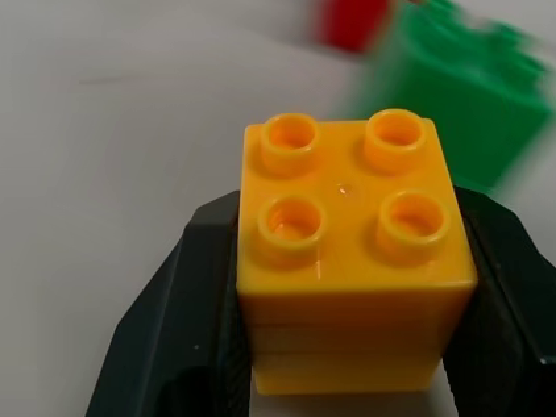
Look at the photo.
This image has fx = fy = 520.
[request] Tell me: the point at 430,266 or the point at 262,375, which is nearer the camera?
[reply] point at 430,266
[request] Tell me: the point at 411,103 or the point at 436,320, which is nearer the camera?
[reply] point at 436,320
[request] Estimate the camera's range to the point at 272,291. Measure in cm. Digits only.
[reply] 6.7
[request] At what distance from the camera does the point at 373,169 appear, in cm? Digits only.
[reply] 7.8
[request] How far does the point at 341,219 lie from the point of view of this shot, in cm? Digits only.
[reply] 7.3
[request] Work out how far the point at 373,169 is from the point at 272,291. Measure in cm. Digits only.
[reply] 2.5
